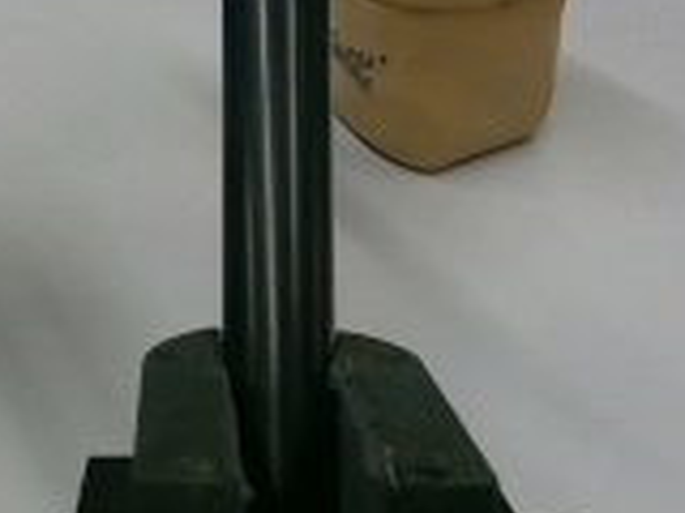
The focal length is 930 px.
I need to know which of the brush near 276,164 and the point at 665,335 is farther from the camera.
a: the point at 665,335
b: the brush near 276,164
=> a: the point at 665,335
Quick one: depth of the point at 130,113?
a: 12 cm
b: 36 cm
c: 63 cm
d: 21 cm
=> b: 36 cm
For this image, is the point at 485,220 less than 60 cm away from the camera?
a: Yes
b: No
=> a: Yes
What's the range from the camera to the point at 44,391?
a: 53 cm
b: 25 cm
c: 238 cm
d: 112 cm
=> b: 25 cm
